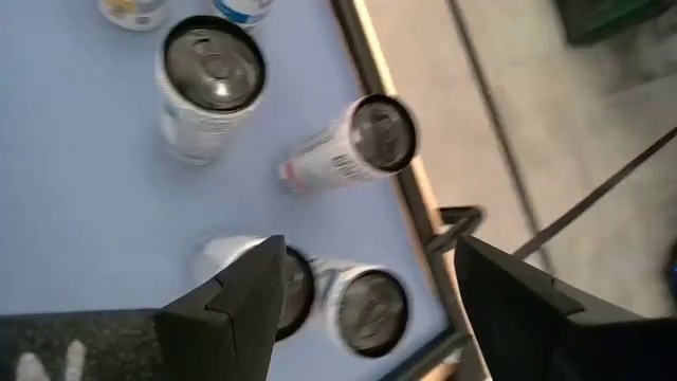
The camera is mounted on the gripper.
Operator: what sideways move puts the gripper in line with the canned beverage located at (209, 65) in millimetres? Tell me briefly.
Robot: About 84 millimeters to the left, I think.
Operator: What's the approach distance from the fingertips to the canned beverage located at (209, 65) in millimetres? Tell me briefly.
Robot: 104 millimeters from the fingertips.
Operator: What is the Euclidean distance from the gripper fingertips to the placed can located at (363, 149) in millimetres? Tell me briefly.
Robot: 122 millimeters.
Operator: In the tool frame, what's the up/down move from the current aim to the canned beverage located at (209, 65) in millimetres? Tell me briefly.
Robot: 55 millimeters up relative to the gripper axis.
